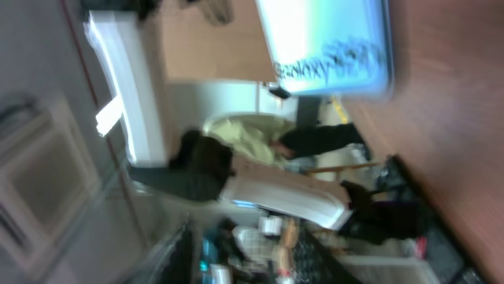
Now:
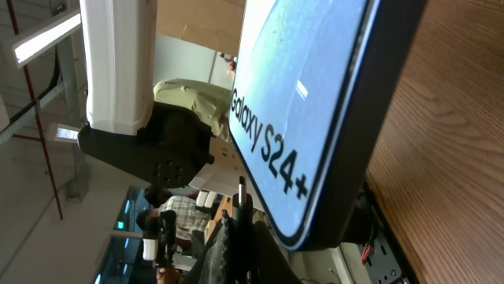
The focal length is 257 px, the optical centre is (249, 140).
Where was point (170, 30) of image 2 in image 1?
[201, 74]
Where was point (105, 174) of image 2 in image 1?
[181, 219]
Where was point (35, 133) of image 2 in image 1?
[120, 193]
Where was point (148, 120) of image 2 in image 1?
[178, 151]
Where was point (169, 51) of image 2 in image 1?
[213, 95]
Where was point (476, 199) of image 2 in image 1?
out of view
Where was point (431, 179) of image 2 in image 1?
[472, 154]
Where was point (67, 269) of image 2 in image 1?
out of view
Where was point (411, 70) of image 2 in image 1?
[426, 51]
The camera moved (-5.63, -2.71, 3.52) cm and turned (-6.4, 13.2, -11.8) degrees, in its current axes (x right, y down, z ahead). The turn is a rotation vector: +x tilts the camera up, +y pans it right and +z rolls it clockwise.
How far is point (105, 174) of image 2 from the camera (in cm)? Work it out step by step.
Same point in image 1: (181, 219)
Lens distortion: small
With the camera's turn undone = (181, 219) rotated by (6.4, -13.2, 11.8) degrees = (102, 172)
Shift in x = 102 − 105 = -3 px, too small to triangulate
Depth by eye ≈ 370.2 cm
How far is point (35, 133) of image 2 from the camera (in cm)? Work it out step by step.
Same point in image 1: (120, 193)
Lens distortion: small
With the camera's turn undone = (120, 193) rotated by (6.4, -13.2, 11.8) degrees = (30, 132)
Shift in x = 30 − 35 = -5 px, too small to triangulate
Depth by eye ≈ 278.1 cm
